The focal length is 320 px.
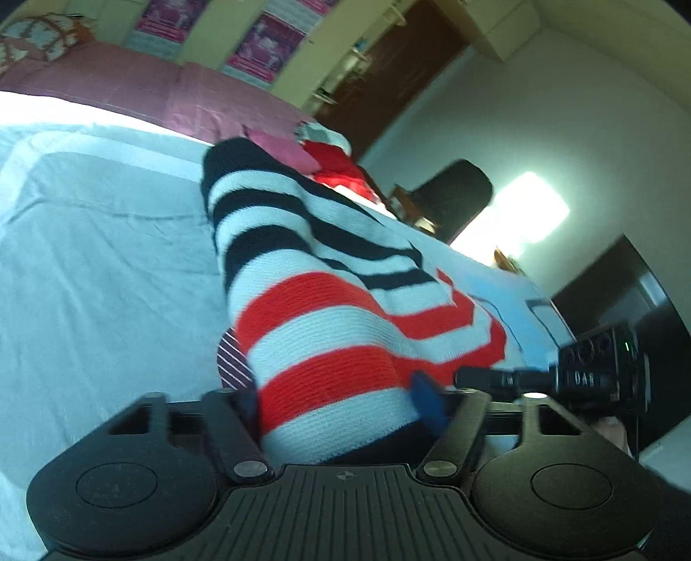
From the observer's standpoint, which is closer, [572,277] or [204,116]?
[204,116]

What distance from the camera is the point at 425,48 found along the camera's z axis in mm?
2418

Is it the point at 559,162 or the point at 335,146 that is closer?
the point at 335,146

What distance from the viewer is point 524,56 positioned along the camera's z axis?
211.2 centimetres

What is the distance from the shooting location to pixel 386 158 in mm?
3250

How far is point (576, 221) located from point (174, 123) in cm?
253.4

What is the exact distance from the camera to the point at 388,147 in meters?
3.233

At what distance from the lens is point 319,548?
4.5cm

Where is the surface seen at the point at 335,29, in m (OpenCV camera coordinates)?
(-0.073, -1.970, 1.731)

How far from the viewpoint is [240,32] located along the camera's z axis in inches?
59.71

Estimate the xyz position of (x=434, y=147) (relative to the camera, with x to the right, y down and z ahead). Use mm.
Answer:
(869, -1518, 2848)

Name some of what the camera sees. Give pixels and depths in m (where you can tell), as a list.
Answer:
- bed (103, 276)
- striped sweater (328, 311)
- pink cloth (281, 149): 0.986 m

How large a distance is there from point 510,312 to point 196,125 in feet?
3.078

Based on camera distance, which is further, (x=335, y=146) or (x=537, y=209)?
(x=537, y=209)

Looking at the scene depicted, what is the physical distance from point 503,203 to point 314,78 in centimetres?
181.0

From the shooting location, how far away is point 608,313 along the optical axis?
152.0 centimetres

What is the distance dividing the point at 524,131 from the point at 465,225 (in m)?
1.042

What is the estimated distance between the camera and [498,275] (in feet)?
2.316
